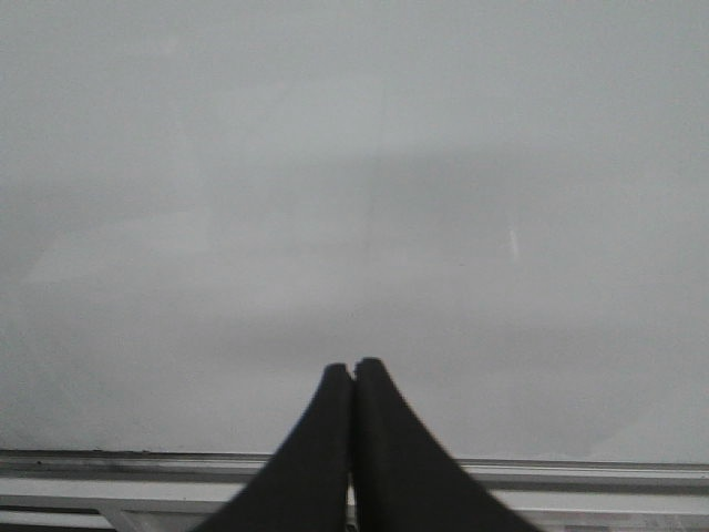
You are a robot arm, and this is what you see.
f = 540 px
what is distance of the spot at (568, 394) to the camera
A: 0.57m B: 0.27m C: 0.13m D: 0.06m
B
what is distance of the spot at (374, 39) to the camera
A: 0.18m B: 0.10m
A
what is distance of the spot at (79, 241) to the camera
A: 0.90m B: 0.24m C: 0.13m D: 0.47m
B
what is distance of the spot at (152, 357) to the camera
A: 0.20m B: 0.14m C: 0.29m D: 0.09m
C
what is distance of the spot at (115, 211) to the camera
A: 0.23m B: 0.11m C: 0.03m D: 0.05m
A
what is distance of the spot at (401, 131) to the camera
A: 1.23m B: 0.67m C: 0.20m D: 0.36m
C
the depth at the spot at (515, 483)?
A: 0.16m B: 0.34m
B
